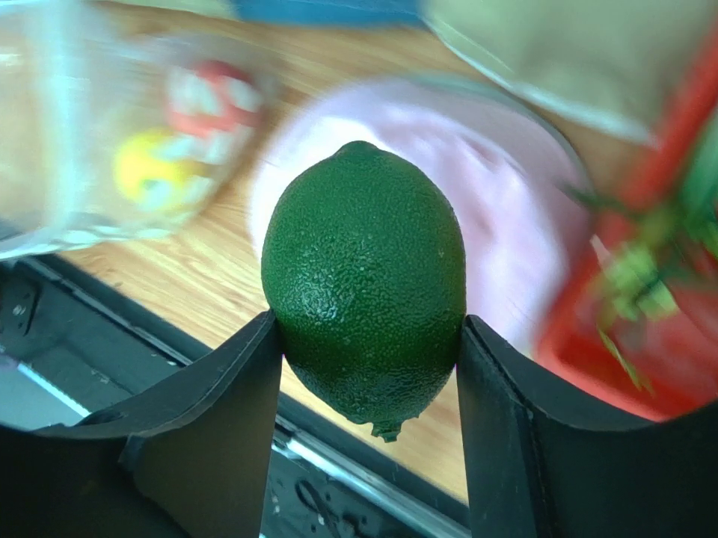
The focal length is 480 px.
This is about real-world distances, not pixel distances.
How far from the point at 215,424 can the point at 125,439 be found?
31 mm

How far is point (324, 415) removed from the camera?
469 mm

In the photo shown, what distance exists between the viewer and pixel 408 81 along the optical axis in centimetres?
40.1

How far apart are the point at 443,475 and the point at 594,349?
0.609 feet

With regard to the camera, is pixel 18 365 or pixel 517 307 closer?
pixel 517 307

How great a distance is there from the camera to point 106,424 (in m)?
0.068

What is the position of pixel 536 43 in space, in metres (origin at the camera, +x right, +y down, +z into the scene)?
(0.115, -0.146, 0.307)

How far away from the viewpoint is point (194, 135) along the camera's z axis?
413mm

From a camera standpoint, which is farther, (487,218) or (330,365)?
(487,218)

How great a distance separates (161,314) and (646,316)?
46.0cm

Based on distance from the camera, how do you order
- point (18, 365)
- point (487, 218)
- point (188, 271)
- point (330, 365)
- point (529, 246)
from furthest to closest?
point (18, 365) > point (188, 271) > point (487, 218) > point (529, 246) > point (330, 365)

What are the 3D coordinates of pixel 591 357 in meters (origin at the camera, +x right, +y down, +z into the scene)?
(0.158, 0.060, 0.324)

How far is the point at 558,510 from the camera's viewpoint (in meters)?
0.064

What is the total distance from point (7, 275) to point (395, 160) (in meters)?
0.642

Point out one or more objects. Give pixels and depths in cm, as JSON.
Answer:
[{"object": "dark green lime", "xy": [364, 285], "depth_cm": 12.0}]

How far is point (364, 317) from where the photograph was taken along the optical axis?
121 mm

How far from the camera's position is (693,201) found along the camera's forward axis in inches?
12.19

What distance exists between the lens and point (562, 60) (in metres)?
0.317
